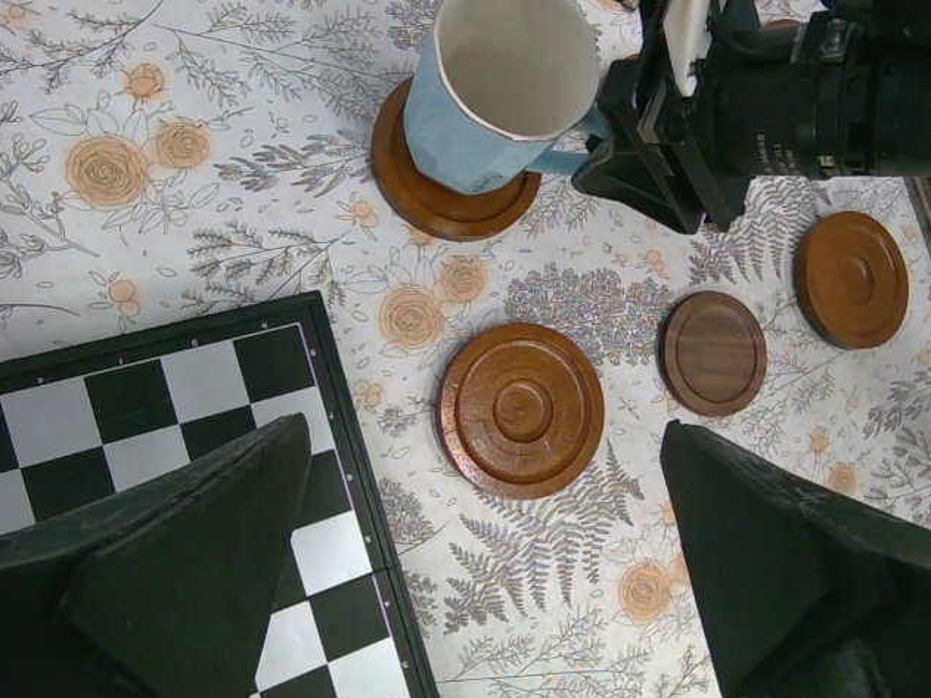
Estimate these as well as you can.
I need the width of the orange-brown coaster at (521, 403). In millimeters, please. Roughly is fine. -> 109
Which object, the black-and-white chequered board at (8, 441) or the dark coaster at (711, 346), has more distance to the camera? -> dark coaster
